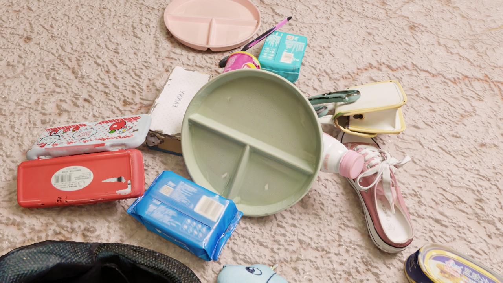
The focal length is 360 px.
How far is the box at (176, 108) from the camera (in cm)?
67.1
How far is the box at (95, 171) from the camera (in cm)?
56.5
